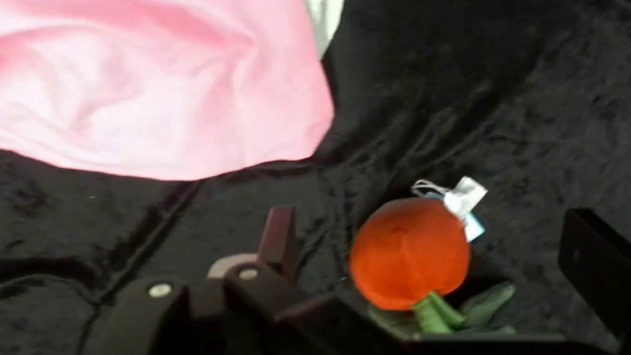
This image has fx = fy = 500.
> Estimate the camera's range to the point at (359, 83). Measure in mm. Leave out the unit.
337
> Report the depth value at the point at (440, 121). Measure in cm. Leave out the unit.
34.5
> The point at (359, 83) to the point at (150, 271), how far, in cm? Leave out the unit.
23.8
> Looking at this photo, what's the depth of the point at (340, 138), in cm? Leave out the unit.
35.7
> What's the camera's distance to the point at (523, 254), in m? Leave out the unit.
0.392
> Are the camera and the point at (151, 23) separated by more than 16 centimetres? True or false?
True
